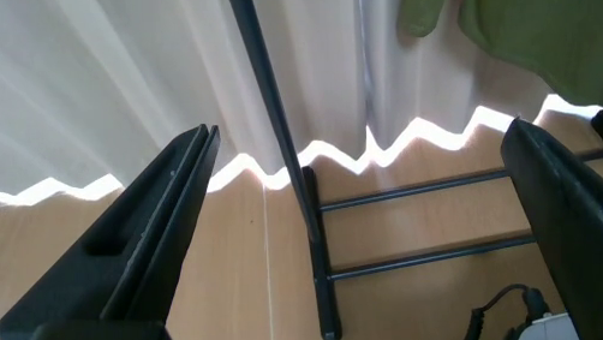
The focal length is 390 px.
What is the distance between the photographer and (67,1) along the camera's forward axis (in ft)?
1.998

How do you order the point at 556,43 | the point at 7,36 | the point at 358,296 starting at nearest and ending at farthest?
the point at 556,43, the point at 7,36, the point at 358,296

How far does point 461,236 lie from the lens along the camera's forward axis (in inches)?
33.23

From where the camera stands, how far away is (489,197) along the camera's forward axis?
87.4 cm

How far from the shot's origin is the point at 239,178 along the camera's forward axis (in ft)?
3.382

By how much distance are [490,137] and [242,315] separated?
723 millimetres

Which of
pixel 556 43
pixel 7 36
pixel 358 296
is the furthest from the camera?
pixel 358 296

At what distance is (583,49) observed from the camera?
445 millimetres

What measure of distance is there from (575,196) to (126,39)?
0.686 metres

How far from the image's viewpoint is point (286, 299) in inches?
33.43

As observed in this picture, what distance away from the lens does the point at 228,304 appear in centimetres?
86.8

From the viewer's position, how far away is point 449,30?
705mm

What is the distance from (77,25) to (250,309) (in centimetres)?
62.4

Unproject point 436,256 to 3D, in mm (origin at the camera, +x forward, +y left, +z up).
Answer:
(831, -291, -185)

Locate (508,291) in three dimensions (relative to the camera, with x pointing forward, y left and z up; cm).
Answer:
(76.5, -41.6, -24.4)

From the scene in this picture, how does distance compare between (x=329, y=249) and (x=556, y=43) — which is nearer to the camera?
(x=556, y=43)

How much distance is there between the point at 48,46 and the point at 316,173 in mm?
607

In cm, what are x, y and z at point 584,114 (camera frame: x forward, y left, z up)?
(91.5, -70.4, 13.7)

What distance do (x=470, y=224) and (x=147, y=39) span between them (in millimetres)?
743

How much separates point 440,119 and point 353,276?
430 mm

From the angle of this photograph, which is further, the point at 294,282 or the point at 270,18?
the point at 294,282

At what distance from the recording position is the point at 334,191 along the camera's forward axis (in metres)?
0.966

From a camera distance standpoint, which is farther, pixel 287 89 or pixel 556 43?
pixel 287 89
